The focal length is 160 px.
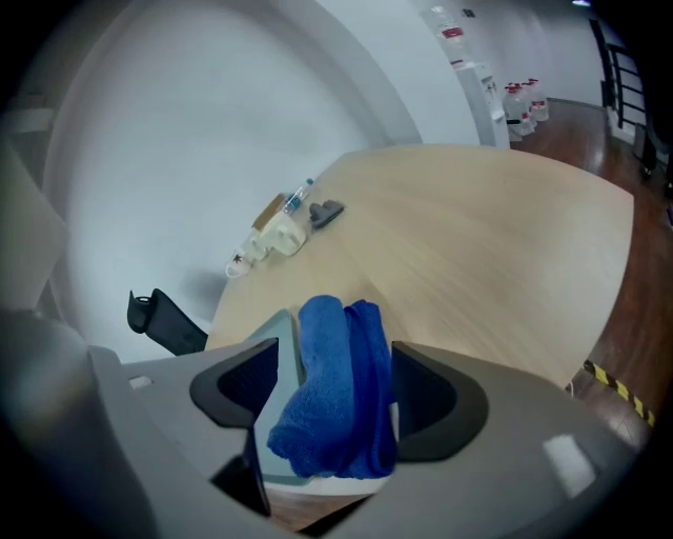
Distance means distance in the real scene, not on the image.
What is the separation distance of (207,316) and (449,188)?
159.4cm

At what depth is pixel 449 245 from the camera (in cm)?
14.3

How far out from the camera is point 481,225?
0.128 m

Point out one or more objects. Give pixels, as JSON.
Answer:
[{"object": "cloth", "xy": [330, 346]}]

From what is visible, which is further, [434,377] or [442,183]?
[442,183]

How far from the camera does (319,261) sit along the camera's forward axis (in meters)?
0.288

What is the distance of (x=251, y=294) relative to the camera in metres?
0.425

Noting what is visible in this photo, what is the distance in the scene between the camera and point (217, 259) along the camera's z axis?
2.863 ft

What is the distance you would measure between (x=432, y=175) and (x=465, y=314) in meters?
0.233

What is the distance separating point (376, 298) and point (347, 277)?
0.199 feet

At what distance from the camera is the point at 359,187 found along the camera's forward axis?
374mm

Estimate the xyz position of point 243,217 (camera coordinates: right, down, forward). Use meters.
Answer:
(-0.519, -0.268, 0.800)

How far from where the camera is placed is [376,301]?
0.538 feet

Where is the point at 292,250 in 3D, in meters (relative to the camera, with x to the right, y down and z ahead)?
(-0.102, -0.036, 0.370)

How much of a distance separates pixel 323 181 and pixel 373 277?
2.042 feet

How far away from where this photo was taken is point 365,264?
208 millimetres

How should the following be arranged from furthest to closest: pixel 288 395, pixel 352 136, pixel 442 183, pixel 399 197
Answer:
pixel 352 136 > pixel 399 197 > pixel 442 183 > pixel 288 395

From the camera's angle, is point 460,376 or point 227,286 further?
point 227,286
